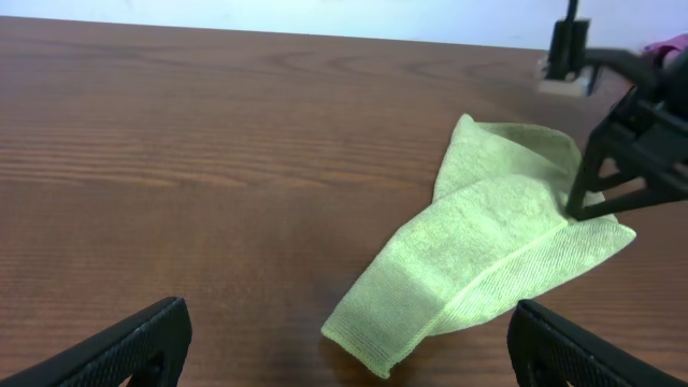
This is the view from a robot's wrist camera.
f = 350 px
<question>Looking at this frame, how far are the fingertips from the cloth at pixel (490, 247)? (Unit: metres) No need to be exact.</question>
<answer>0.23 metres.</answer>
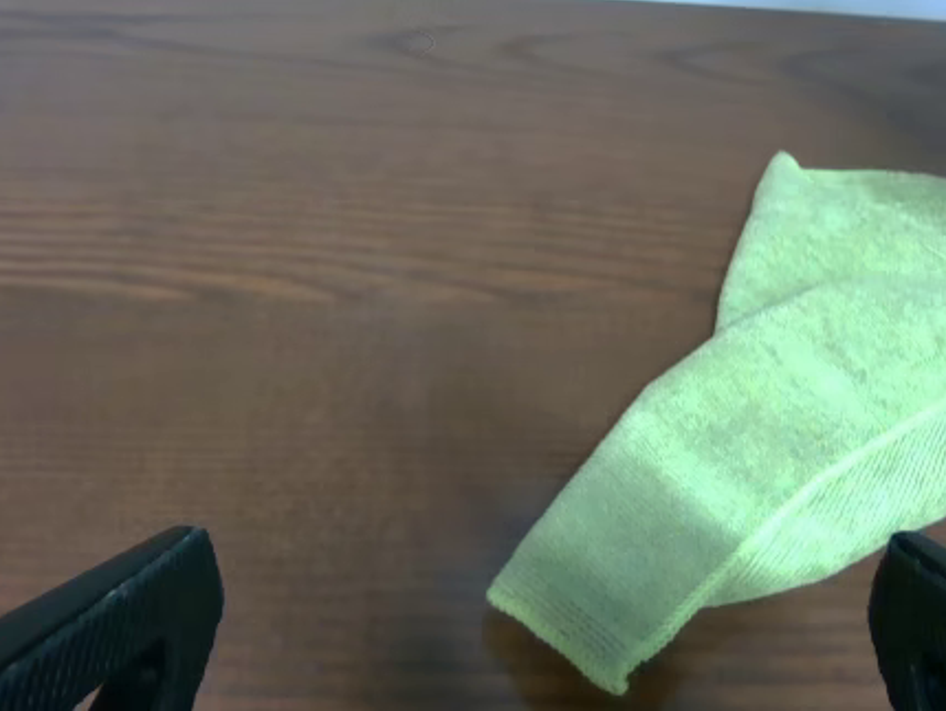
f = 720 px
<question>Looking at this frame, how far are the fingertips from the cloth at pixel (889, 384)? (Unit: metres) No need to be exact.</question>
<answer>0.26 metres.</answer>
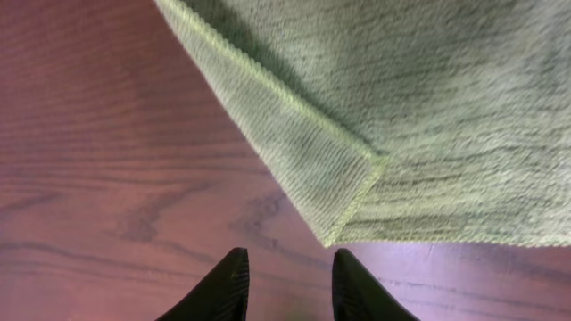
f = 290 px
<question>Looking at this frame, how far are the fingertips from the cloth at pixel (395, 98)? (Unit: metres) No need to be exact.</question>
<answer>0.07 metres.</answer>
